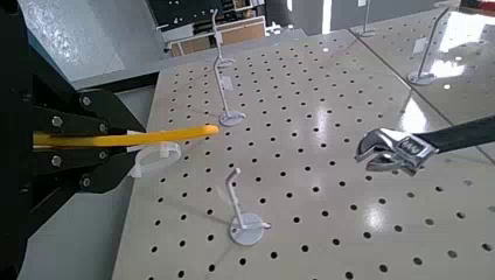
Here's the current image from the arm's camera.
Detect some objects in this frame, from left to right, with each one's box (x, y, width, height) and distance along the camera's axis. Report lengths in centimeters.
- white metal hook: [211, 9, 35, 118], 37.1 cm
- white metal hook: [225, 168, 20, 61], 17.3 cm
- adjustable wrench: [355, 116, 140, 60], 17.7 cm

